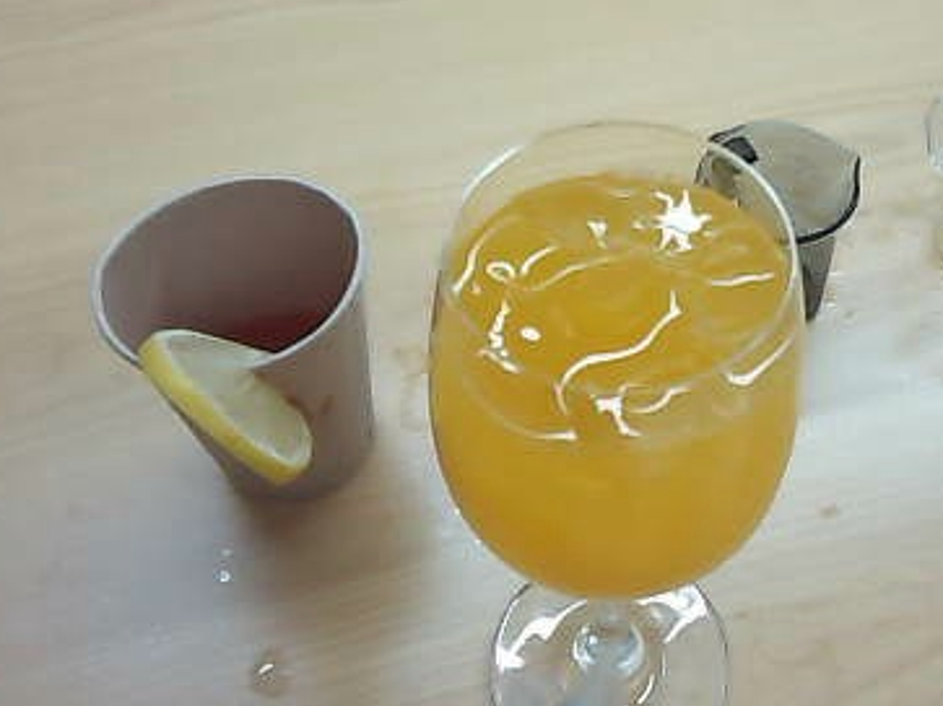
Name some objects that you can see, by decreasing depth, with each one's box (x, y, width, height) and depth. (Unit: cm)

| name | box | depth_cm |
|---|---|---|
| metal jigger | [699, 119, 161, 200] | 42.9 |
| lemon slice | [138, 330, 174, 155] | 30.7 |

